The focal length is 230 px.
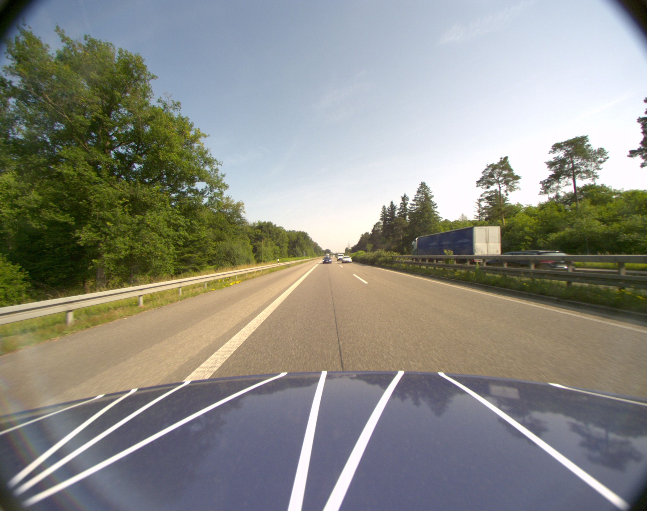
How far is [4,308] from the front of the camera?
12313 millimetres

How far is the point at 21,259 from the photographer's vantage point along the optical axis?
66.3 ft

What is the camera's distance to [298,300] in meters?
8.71

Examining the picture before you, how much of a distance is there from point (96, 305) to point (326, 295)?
7002 mm

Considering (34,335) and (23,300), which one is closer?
(34,335)

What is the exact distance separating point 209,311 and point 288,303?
2606 mm

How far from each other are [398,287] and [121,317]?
10.5m

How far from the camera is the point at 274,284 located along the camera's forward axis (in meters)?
13.9

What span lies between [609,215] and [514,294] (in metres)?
37.1

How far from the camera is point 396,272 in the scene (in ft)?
65.9

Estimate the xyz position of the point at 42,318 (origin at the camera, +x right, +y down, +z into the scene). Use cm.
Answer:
(-589, 125, 474)

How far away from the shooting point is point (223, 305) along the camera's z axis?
8213 millimetres

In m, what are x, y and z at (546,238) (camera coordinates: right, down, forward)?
(36.41, -3.16, 37.40)

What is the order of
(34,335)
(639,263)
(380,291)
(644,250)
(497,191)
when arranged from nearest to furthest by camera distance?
(34,335), (639,263), (380,291), (644,250), (497,191)

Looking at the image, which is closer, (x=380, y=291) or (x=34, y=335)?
(x=34, y=335)

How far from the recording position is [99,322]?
5894 millimetres

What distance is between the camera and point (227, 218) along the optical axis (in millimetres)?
52921

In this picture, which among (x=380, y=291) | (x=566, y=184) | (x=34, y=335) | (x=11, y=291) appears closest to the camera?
(x=34, y=335)

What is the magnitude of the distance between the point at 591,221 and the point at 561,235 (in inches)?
147

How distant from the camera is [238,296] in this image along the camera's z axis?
10.1 meters

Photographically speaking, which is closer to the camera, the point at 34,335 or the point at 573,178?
the point at 34,335

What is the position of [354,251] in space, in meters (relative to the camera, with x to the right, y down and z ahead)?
(8.63, -1.77, 65.45)

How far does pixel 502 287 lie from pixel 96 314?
544 inches
